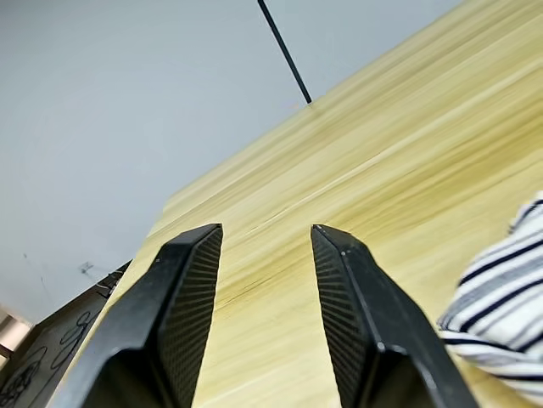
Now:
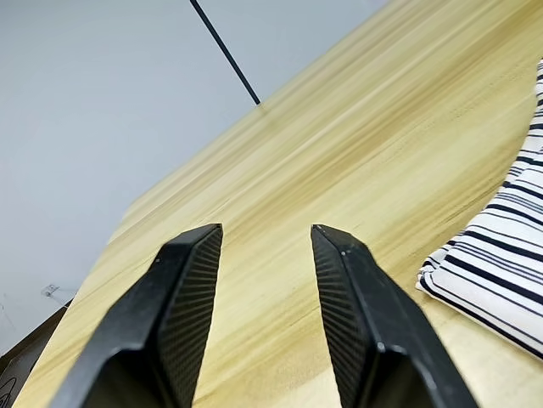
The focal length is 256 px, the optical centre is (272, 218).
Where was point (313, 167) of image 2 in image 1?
[393, 185]
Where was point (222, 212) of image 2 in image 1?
[275, 223]
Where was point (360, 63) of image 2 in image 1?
[440, 65]
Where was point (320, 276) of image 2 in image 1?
on the gripper
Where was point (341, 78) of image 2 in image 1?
[416, 81]
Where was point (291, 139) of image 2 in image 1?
[356, 147]
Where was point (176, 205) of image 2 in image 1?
[219, 205]
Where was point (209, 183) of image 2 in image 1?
[257, 186]
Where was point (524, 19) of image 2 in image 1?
out of view
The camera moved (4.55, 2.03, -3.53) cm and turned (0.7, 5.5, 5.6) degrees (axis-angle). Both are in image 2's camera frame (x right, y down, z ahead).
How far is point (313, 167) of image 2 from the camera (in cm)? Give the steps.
Match in image 1: (393, 185)
Lens distortion: small
With the camera's turn undone = (393, 185) rotated by (-0.7, -5.5, -5.6) degrees = (361, 179)
Parallax in x = 361 - 313 = 48 px
Pixels from centre = 361 - 272 = 89 px
Depth = (focal length * move right - pixels from centre * move ahead) / parallax = (256 * 4.55 - 89 * (-3.53)) / 48 = (1164.8 - (-314.17)) / 48 = 1478.97 / 48 = 30.8 cm
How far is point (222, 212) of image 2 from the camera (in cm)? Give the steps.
Match in image 1: (275, 223)
Lens distortion: small
With the camera's turn undone = (275, 223) rotated by (-0.7, -5.5, -5.6) degrees = (251, 227)
Parallax in x = 251 - 222 = 29 px
Pixels from centre = 251 - 272 = -21 px
Depth = (focal length * move right - pixels from centre * move ahead) / parallax = (256 * 4.55 - (-21) * (-3.53)) / 29 = (1164.8 - 74.13) / 29 = 1090.67 / 29 = 37.6 cm
